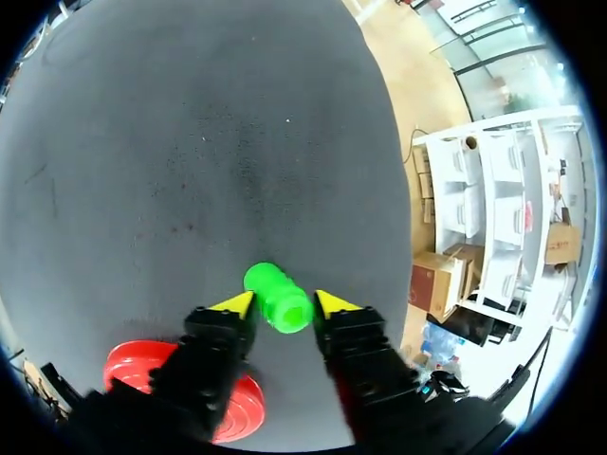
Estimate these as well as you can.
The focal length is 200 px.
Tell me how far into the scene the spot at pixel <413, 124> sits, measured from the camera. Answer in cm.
Its depth is about 113.8 cm.
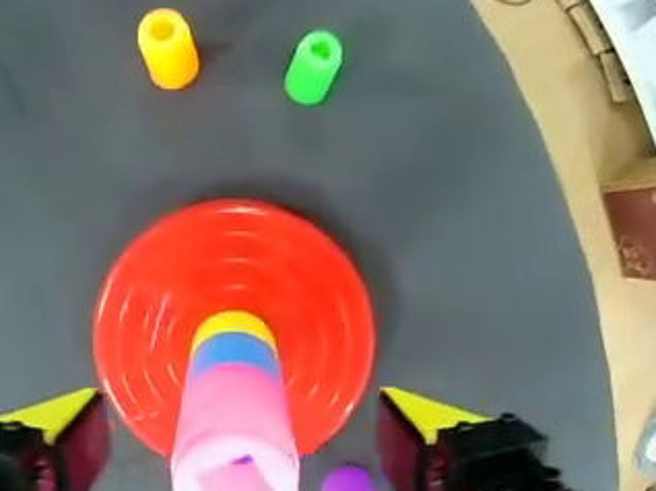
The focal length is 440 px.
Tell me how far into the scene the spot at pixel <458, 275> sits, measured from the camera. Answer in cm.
Its depth is about 29.1 cm.
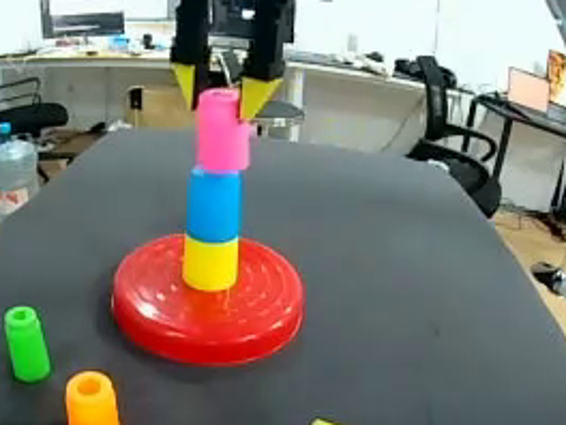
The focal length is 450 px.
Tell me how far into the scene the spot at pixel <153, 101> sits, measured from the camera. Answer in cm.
Its depth is about 202.4 cm.
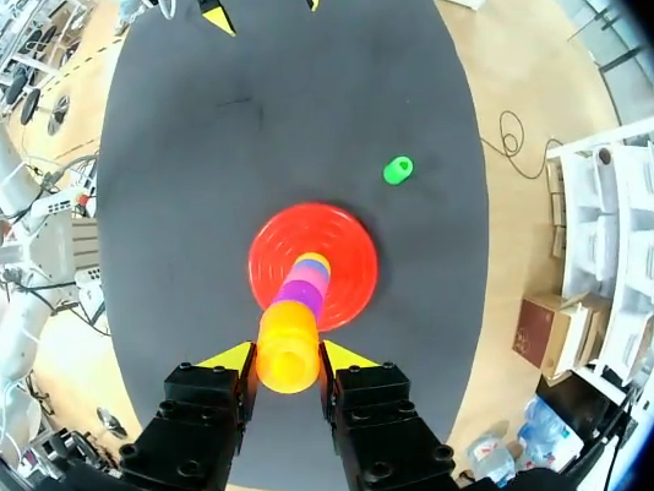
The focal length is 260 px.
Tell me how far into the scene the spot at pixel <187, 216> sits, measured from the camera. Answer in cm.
Its depth is about 34.6 cm.
